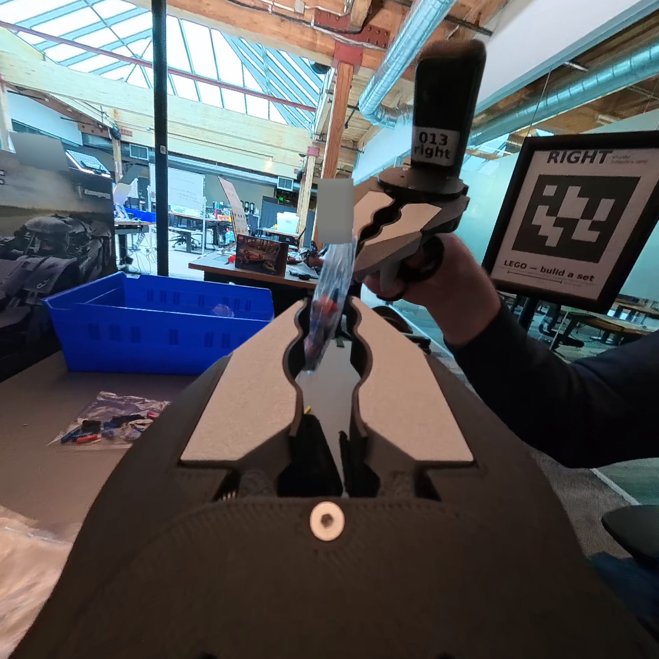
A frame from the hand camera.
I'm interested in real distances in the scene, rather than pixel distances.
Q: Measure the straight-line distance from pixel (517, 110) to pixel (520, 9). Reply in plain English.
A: Somewhere around 0.93 metres.
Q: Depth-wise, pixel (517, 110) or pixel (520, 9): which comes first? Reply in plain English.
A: It looks like pixel (520, 9) is nearer.
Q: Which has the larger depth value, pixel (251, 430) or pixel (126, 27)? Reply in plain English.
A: Pixel (126, 27) is farther.
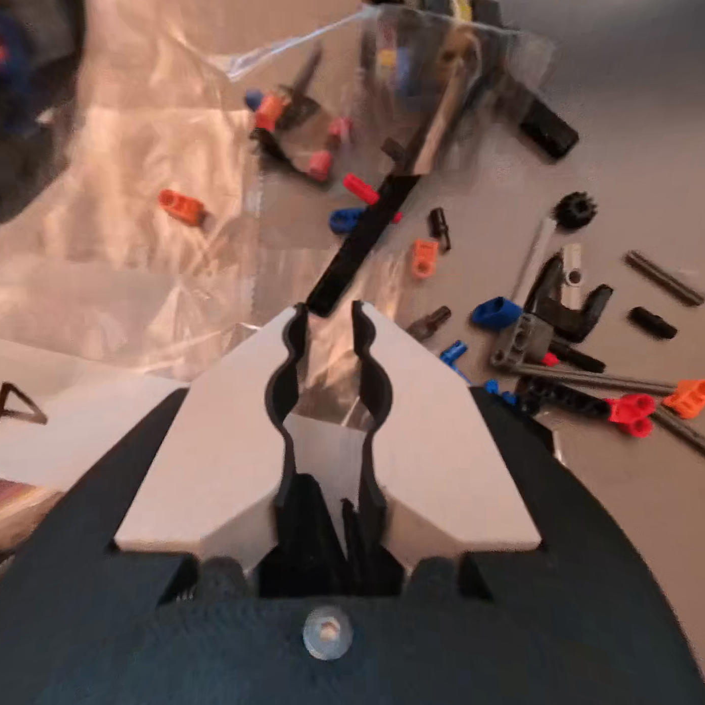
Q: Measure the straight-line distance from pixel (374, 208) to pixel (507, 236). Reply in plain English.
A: Somewhere around 0.05 metres.
